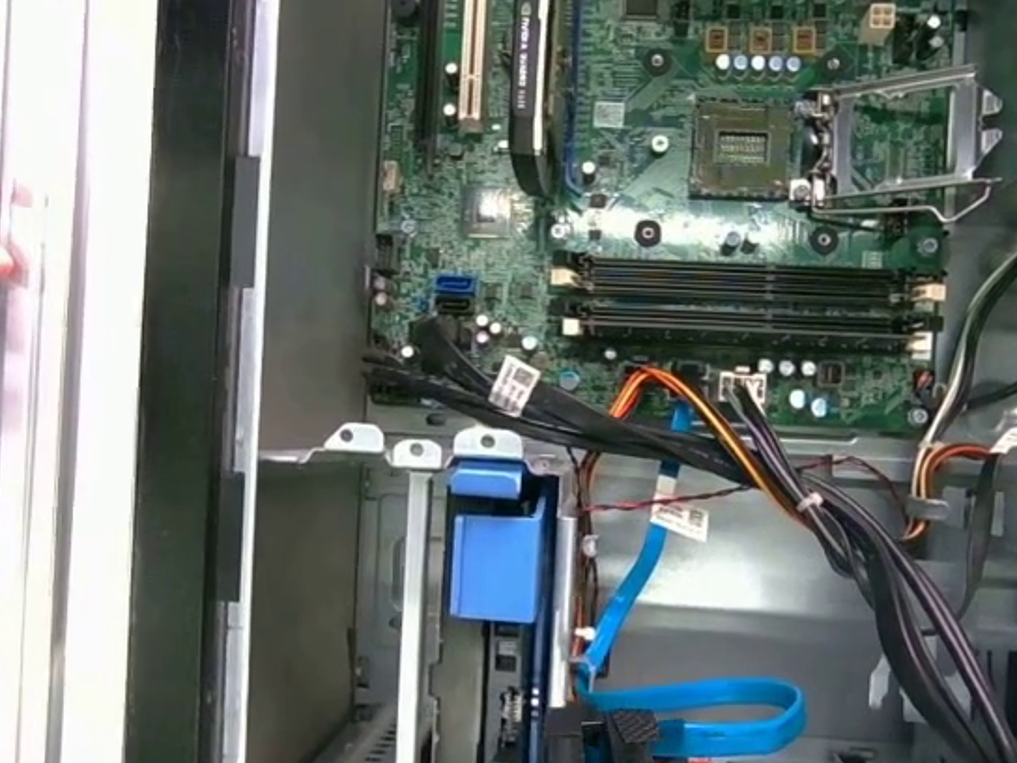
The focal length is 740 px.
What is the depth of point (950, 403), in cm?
30.6
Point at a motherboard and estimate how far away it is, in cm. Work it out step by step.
Location: (599, 202)
Edges: (380, 182), (940, 220)
Span in the image = sqrt((940 - 380)^2 + (220 - 182)^2) = 561 px
Actual span: about 24.2 cm
Depth = focal length * actual span / span in the image = 740 * 24.2 / 561 = 31.9 cm
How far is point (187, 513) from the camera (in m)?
0.175
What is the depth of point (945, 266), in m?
0.324
